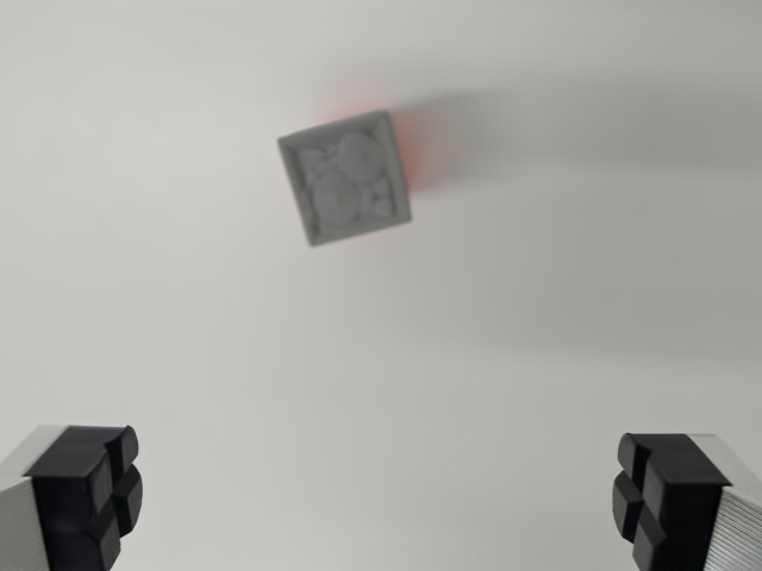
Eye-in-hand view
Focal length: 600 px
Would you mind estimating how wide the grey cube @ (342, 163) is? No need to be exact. 5 centimetres
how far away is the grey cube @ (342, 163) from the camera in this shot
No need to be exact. 29 centimetres
